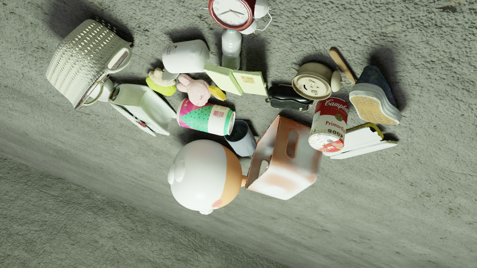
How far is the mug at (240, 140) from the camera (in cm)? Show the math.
Edges: (234, 121), (255, 149)
Real size ≈ 11.4 cm
Apparent size = √((255 - 234)² + (149 - 121)²) = 35 px
Focal length ≈ 340 px
Depth = focal length × real size / apparent size = 340 × 11.4 / 35 = 110.7 cm
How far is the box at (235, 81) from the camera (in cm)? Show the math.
Edges: (207, 74), (265, 84)
Real size ≈ 14.7 cm
Apparent size = √((265 - 207)² + (84 - 74)²) = 59 px
Depth = focal length × real size / apparent size = 340 × 14.7 / 59 = 84.7 cm
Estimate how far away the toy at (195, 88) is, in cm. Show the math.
Edges: (176, 85), (210, 96)
Real size ≈ 10.1 cm
Apparent size = √((210 - 176)² + (96 - 85)²) = 36 px
Depth = focal length × real size / apparent size = 340 × 10.1 / 36 = 95.4 cm
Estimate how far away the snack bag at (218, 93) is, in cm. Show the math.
Edges: (209, 85), (225, 100)
Real size ≈ 6.0 cm
Apparent size = √((225 - 209)² + (100 - 85)²) = 22 px
Depth = focal length × real size / apparent size = 340 × 6.0 / 22 = 92.7 cm
